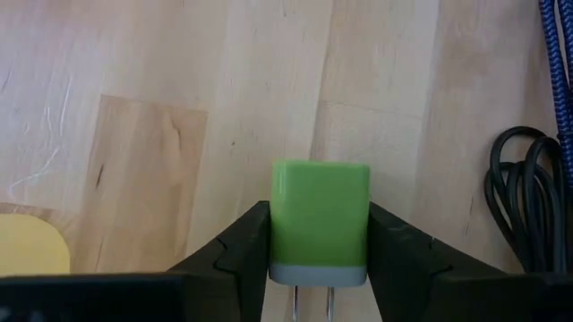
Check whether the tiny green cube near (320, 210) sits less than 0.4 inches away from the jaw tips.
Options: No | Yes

No

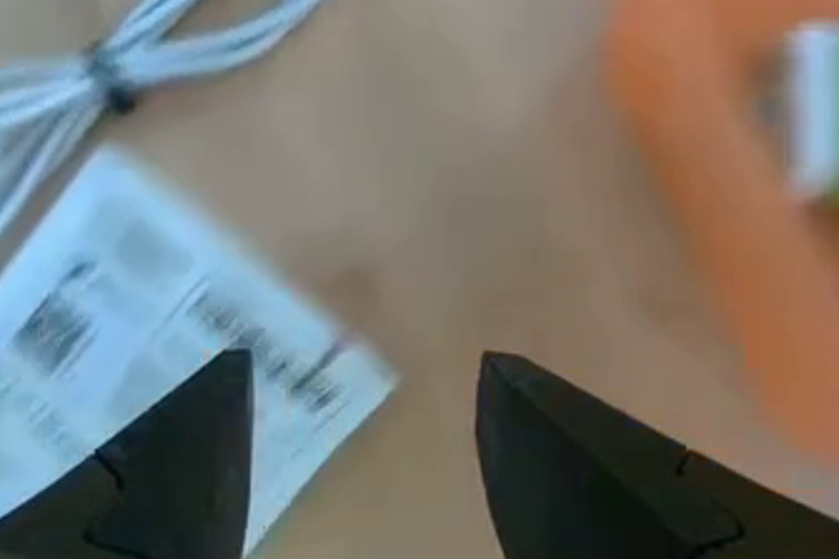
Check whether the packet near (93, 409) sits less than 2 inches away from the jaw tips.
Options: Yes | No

No

